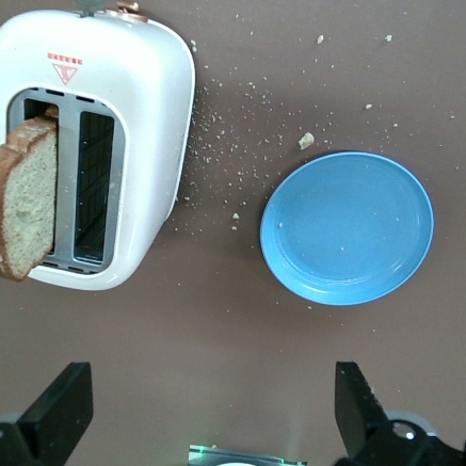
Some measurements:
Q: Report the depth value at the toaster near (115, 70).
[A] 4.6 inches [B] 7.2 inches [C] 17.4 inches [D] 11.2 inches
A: [D]
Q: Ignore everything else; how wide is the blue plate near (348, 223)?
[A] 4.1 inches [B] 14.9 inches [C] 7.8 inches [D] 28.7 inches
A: [C]
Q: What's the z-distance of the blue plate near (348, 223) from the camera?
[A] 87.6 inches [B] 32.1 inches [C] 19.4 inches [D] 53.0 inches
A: [C]
